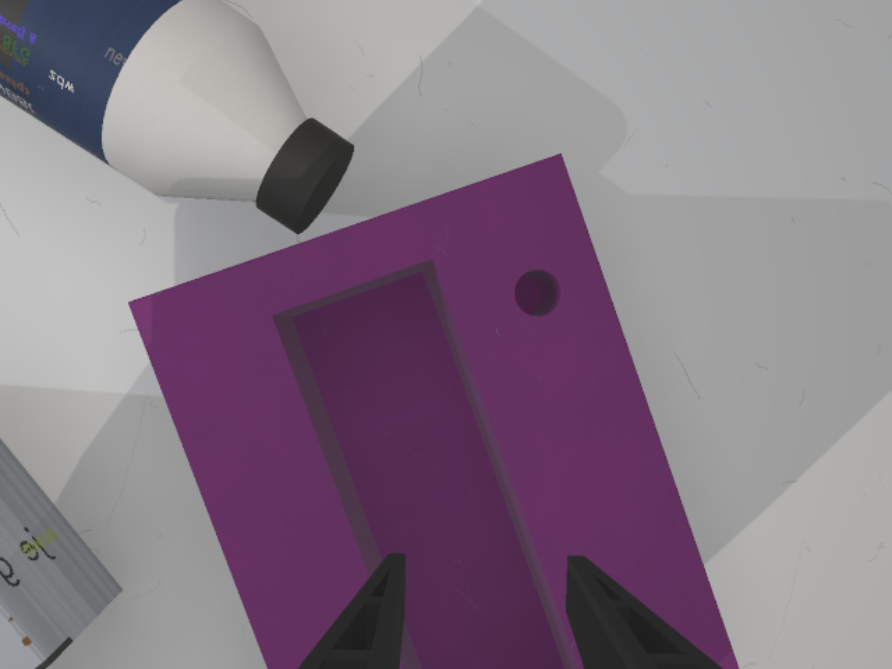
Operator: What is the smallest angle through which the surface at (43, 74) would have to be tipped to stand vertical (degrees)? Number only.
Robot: 52
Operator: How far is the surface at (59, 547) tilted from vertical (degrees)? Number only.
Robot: 0
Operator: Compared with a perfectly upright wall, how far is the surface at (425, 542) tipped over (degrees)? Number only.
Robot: 90
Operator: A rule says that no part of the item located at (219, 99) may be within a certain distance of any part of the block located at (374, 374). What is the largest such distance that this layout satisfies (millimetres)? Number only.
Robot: 6
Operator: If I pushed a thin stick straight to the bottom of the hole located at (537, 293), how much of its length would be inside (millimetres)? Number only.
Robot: 21
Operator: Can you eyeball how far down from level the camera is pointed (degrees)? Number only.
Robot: 84
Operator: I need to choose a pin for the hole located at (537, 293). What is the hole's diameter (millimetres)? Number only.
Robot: 12
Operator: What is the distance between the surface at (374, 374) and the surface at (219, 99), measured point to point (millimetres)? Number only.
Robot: 90
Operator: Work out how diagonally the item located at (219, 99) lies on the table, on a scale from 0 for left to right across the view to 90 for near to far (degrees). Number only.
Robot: 33
